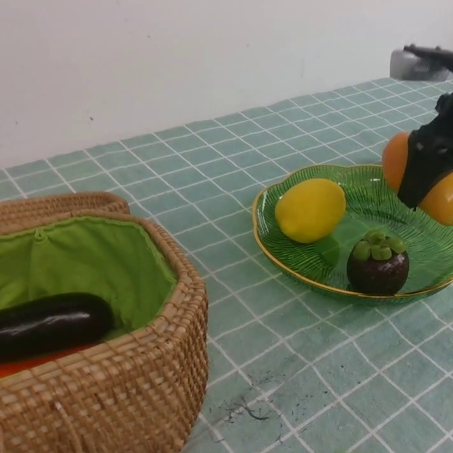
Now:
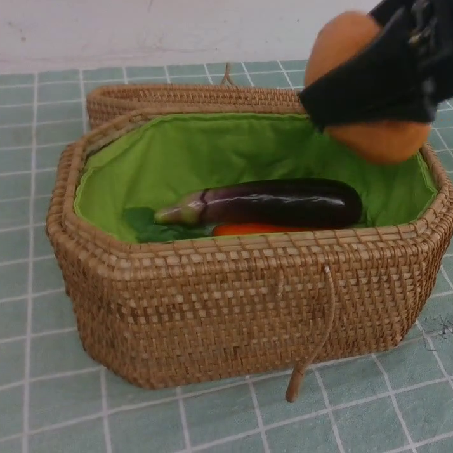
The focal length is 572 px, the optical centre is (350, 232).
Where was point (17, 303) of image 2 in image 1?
out of view
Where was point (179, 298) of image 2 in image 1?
out of view
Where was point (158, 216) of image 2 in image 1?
out of view
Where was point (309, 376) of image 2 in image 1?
out of view
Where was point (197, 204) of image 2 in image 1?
out of view
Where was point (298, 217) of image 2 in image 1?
[35, 345]
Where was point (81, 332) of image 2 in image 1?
out of view
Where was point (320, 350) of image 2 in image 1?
out of view
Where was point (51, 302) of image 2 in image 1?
out of view
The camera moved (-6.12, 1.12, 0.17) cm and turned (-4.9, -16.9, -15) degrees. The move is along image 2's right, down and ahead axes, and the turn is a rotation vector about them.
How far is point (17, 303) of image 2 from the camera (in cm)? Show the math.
Same point in image 1: out of view, so can't triangulate
Depth ~ 44.0 cm
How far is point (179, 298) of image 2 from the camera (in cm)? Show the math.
Same point in image 1: out of view, so can't triangulate
Depth ~ 33.4 cm
